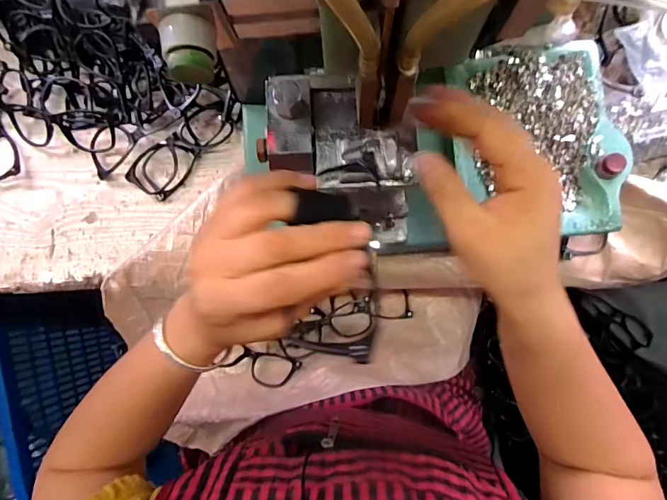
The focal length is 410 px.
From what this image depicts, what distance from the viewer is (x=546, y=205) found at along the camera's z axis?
0.227 meters

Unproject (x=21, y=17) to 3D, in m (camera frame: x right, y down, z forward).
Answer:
(-0.336, -0.251, 0.439)

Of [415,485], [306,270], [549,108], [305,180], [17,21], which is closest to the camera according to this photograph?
[306,270]

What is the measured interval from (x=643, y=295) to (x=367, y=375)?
1.777 ft

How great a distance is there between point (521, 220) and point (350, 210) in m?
0.153

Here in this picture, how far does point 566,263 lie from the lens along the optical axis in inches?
17.67

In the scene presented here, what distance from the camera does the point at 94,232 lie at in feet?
1.561

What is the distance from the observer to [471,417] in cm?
52.9

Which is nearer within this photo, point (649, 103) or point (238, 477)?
point (238, 477)

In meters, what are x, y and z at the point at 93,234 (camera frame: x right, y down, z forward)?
(-0.281, -0.019, 0.475)

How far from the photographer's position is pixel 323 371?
50.9cm

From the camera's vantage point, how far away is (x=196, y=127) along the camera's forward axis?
1.570 feet

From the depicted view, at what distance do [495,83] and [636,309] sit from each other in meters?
0.549

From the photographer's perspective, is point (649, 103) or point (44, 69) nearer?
point (649, 103)

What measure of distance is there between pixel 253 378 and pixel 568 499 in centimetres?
35.7

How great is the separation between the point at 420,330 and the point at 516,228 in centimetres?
35.2

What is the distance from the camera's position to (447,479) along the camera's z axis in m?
0.290

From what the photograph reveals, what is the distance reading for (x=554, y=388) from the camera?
31.4cm

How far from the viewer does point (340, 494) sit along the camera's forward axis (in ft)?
0.910

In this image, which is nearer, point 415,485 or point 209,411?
point 415,485

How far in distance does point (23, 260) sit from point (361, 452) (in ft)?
1.433

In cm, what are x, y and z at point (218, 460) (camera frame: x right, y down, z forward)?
(-9.3, 17.0, 32.8)

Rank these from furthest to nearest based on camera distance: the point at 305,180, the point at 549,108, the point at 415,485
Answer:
the point at 549,108
the point at 415,485
the point at 305,180
